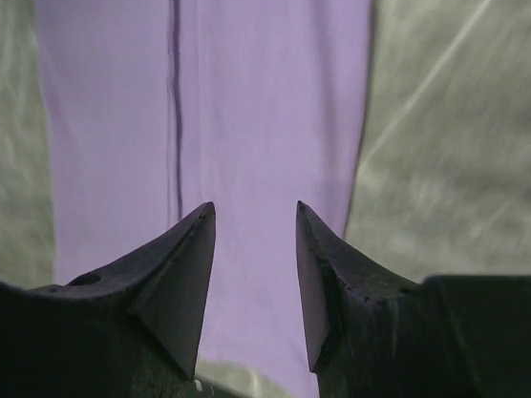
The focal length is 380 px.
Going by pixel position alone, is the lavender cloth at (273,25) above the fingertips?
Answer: Yes.
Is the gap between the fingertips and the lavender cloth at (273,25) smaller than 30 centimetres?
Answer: Yes.
